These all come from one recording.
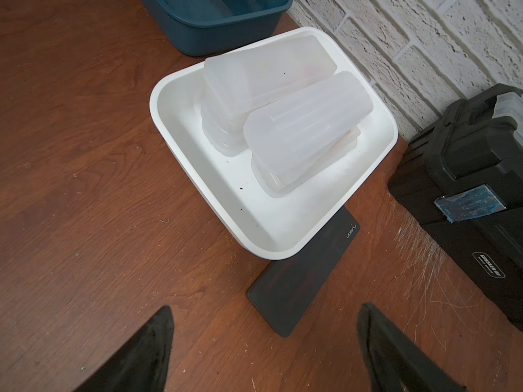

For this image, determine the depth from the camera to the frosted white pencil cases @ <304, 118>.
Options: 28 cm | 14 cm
28 cm
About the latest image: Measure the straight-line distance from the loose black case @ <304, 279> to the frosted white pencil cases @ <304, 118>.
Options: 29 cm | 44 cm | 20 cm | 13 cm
20 cm
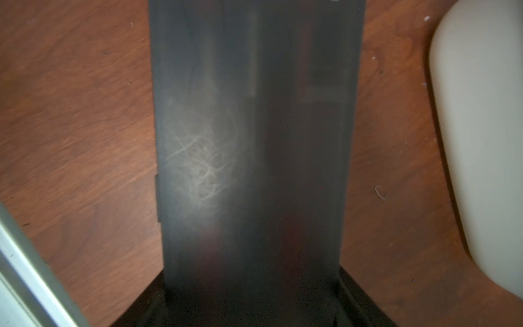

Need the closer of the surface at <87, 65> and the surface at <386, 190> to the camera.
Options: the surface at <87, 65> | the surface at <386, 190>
the surface at <87, 65>
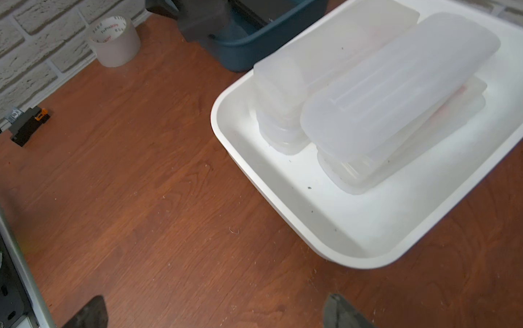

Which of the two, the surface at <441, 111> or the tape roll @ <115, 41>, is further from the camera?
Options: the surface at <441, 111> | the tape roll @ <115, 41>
the tape roll @ <115, 41>
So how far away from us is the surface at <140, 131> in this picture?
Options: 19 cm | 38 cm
38 cm
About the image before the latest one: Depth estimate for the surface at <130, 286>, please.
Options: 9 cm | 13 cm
13 cm
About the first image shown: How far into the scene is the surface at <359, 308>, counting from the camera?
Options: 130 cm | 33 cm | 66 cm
33 cm
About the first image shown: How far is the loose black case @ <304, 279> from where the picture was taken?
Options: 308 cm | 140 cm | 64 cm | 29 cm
29 cm
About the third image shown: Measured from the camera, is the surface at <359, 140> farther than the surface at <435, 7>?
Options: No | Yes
No
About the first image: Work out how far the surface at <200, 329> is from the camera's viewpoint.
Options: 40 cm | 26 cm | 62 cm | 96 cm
26 cm
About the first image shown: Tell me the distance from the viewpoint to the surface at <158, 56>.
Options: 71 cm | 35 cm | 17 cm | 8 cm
35 cm
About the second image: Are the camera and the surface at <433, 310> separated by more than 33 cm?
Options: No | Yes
No
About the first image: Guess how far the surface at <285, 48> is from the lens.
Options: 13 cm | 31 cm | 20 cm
31 cm
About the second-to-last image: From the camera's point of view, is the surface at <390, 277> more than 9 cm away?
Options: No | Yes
Yes
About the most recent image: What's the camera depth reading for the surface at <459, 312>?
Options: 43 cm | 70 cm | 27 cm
27 cm
